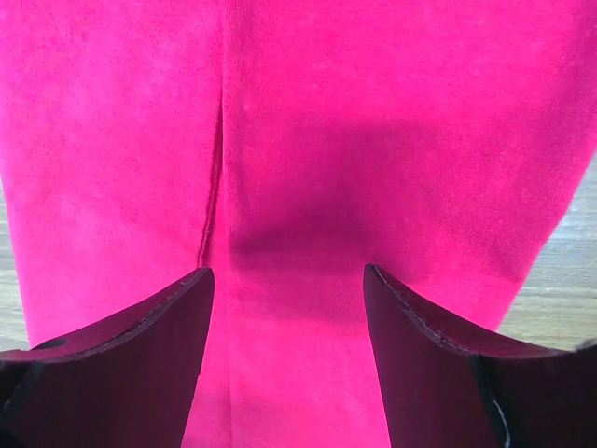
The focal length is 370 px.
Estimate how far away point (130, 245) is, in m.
0.172
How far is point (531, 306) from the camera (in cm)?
16.1
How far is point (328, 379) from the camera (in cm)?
18.3
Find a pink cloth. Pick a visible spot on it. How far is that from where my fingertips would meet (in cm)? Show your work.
Where the fingertips would meet: at (287, 274), depth ≈ 14.9 cm
Pink cloth: at (289, 144), depth ≈ 14.0 cm
Forward = object depth - fingertip depth = 14.0 - 14.9 = -0.9 cm
Right of the fingertips ≈ 0.1 cm
Down from the fingertips ≈ -5.0 cm
Straight-line distance = sqrt(forward^2 + right^2 + down^2) = sqrt((-0.9)^2 + 0.1^2 + (-5.0)^2) = 5.1 cm
